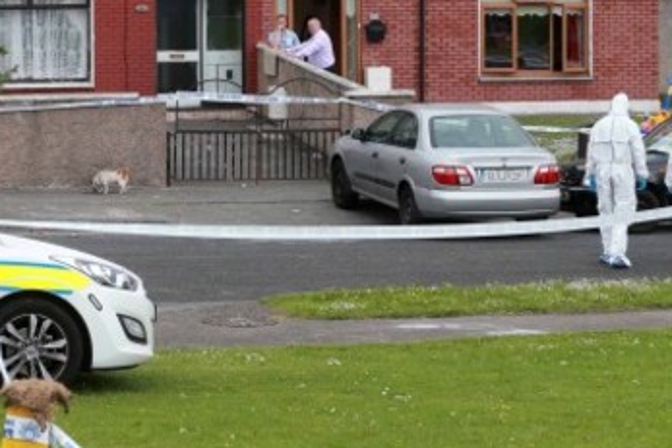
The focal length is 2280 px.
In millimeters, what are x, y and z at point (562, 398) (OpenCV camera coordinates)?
(1276, 982, 12967)

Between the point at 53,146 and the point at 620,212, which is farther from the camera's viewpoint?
the point at 53,146

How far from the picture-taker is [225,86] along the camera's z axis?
125 ft

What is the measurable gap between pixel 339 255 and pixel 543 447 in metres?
12.4

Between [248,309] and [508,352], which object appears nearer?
[508,352]

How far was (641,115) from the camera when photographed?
39236mm

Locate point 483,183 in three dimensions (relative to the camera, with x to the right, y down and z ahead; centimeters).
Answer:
(166, -46, 2578)

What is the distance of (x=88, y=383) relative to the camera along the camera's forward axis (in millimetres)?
14047

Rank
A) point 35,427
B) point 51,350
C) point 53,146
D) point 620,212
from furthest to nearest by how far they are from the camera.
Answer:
point 53,146, point 620,212, point 51,350, point 35,427

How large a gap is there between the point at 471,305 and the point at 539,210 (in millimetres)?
7341

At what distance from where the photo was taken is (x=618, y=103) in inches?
888

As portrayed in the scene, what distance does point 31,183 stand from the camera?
30517 millimetres

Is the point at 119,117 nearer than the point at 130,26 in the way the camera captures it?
Yes

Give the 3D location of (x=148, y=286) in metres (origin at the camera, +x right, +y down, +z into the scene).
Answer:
(-1.68, 0.56, 20.44)

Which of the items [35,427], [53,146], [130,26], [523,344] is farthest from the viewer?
[130,26]

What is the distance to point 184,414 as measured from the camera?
12398mm

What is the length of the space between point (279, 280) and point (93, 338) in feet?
25.4

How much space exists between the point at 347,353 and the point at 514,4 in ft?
80.2

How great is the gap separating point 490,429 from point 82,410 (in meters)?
2.38

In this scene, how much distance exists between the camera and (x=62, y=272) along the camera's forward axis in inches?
531

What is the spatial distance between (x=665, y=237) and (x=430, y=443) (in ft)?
48.6

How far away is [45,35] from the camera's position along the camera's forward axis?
37.5 metres

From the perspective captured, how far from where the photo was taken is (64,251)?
1393 cm
